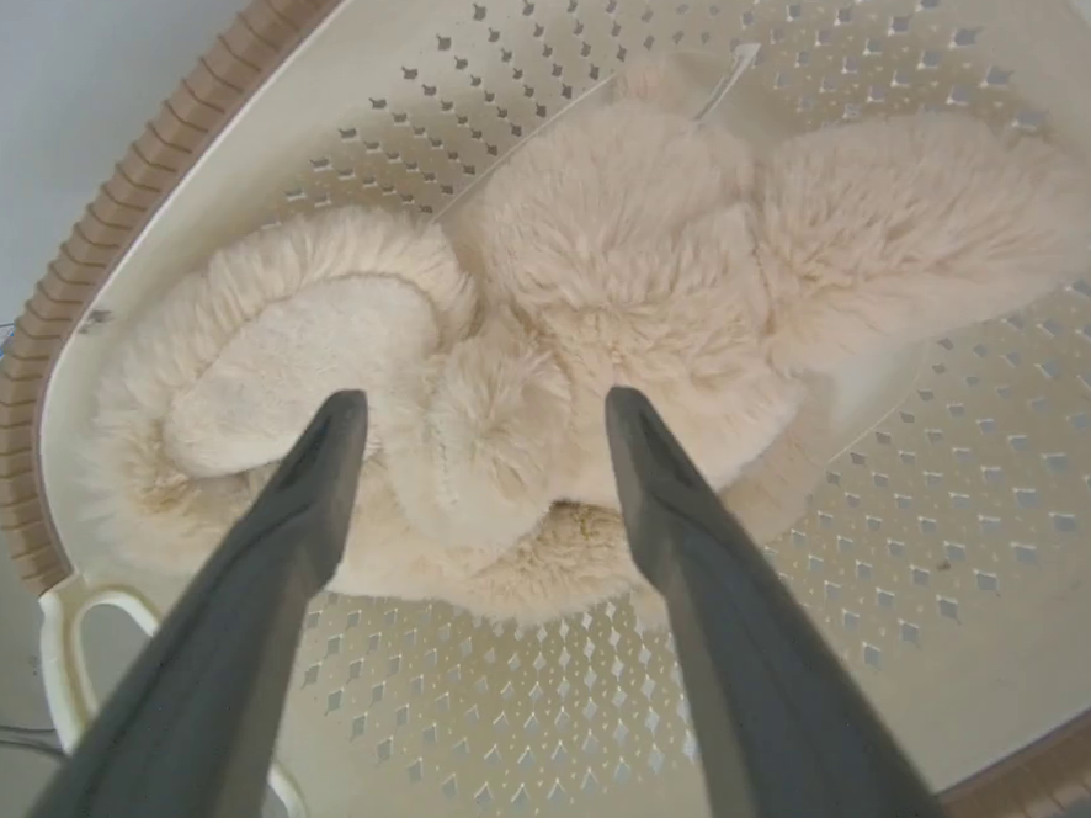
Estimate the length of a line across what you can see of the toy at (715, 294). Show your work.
Real size ≈ 26.3 cm
Edge pixels: (121, 556), (1054, 145)
Size in the image = √((1054 - 121)² + (556 - 145)²) = 1020 px
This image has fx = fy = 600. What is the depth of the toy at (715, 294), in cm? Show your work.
Depth = focal length × real size / size in the image = 600 × 26.3 / 1020 = 15.5 cm
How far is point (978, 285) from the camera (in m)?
0.14
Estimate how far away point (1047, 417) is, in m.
0.17
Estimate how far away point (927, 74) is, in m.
0.15
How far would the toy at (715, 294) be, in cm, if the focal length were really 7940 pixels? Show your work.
Depth = focal length × real size / size in the image = 7940 × 26.3 / 1020 = 204.7 cm
